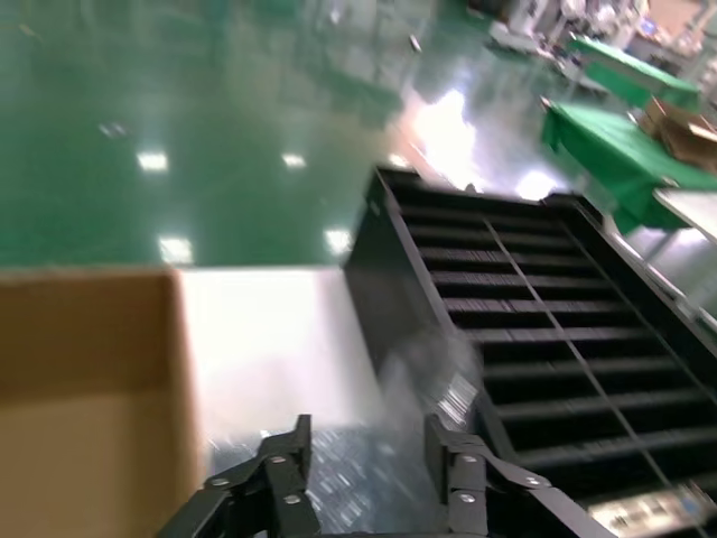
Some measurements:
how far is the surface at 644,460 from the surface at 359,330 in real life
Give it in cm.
30.6
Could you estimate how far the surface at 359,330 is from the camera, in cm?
53.5
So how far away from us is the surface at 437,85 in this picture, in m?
3.907
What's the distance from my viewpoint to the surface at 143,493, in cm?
34.2
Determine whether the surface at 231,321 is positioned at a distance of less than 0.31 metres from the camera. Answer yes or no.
no
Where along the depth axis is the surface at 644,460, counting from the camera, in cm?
36.9
